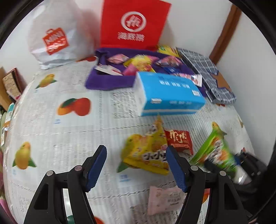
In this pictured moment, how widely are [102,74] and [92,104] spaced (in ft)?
0.244

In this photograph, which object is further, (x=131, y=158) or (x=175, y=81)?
(x=175, y=81)

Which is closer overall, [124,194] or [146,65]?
[124,194]

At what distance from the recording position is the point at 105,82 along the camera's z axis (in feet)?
0.742

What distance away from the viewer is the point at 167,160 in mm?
105

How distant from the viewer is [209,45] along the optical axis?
427 millimetres

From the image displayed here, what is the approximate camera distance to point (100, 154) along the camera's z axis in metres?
0.095

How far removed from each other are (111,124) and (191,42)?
627 mm

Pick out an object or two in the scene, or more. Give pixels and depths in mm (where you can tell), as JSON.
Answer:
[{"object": "purple fabric tray", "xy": [106, 80], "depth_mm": 224}, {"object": "red bag", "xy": [134, 24]}, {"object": "pink packet", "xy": [165, 200], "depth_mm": 124}, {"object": "folded checked cloth", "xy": [207, 69], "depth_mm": 418}, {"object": "blue tissue box", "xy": [169, 93], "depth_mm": 190}, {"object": "white plastic bag", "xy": [56, 39]}]

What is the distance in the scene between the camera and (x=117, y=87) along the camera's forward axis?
0.806 ft

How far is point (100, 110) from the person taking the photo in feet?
0.692

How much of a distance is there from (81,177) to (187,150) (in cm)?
18.0

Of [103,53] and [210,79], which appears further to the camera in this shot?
[210,79]

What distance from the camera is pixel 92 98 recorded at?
22.5 cm

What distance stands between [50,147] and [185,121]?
0.297 metres

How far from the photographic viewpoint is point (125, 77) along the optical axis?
0.761 feet

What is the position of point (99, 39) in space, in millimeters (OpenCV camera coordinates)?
(-154, -337, 327)

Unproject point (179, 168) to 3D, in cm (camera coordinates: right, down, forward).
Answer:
(3.6, 4.0, 7.5)
